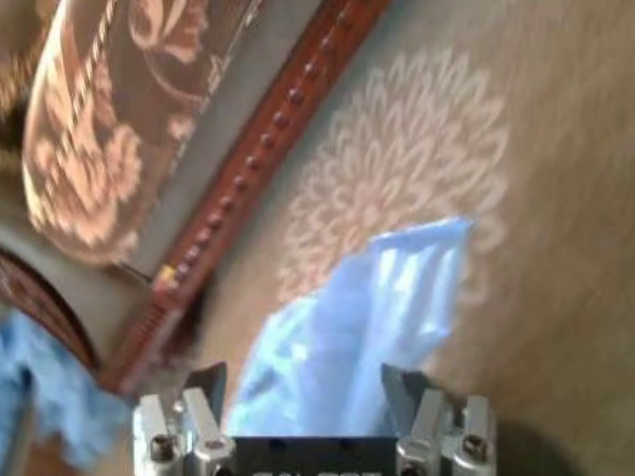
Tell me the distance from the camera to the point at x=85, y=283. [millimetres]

862

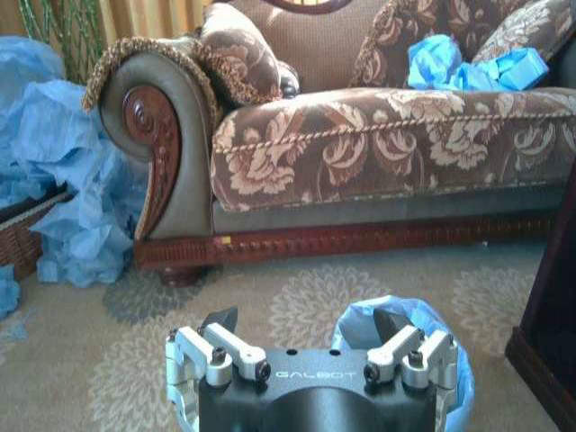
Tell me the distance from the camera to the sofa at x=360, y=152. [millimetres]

868

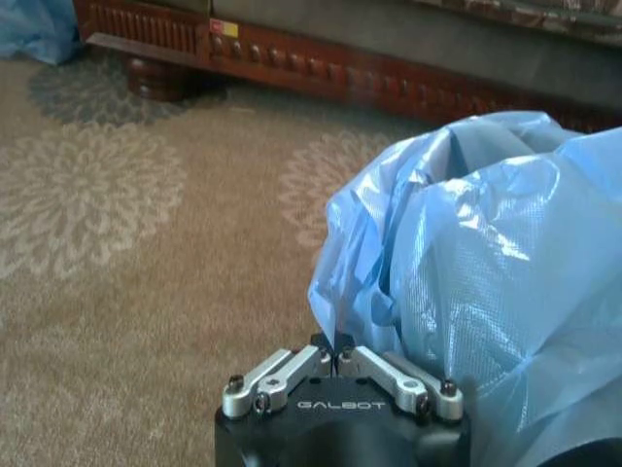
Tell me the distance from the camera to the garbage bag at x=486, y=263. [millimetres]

134

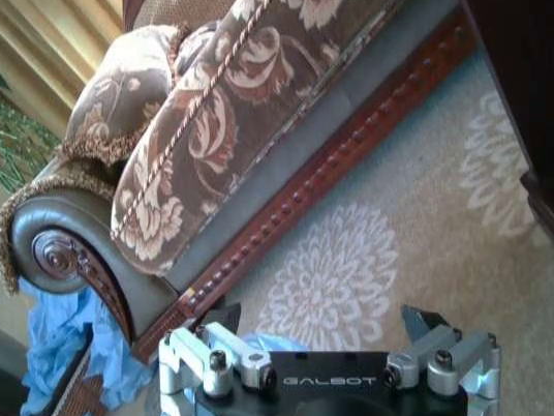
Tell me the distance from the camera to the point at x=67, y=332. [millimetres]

1487

